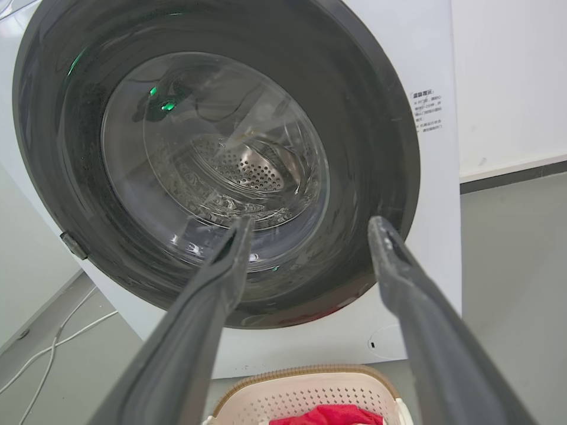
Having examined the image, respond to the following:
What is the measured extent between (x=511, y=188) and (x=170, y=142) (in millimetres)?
1037

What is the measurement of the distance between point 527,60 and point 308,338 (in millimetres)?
905

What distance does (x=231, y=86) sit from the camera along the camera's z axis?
36.0 centimetres

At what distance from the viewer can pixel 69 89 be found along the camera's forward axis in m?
0.34

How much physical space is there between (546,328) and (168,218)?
72.2cm

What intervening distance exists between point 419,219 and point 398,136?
5.63 inches

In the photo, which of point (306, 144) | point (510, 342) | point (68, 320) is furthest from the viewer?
point (68, 320)

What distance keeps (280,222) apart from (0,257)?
1.20 meters

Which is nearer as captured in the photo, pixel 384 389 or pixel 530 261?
pixel 384 389

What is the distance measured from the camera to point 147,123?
0.40m

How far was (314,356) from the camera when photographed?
0.59 metres

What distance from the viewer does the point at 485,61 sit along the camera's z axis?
74.1 cm

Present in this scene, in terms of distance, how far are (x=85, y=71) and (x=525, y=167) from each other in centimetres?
113.0

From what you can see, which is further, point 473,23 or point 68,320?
point 68,320

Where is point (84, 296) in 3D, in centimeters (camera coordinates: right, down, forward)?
(-84.8, 35.8, 130.3)

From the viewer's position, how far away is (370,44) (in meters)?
0.26

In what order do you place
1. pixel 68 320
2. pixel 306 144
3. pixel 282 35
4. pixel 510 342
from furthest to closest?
pixel 68 320, pixel 510 342, pixel 306 144, pixel 282 35

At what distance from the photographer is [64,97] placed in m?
0.34

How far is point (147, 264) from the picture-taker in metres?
0.47

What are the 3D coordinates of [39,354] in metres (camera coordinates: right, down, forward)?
(-0.838, 0.489, 1.045)

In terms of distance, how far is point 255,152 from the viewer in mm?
428

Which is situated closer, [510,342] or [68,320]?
[510,342]

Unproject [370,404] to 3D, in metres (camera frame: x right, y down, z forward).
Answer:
(0.137, 0.307, 0.458)
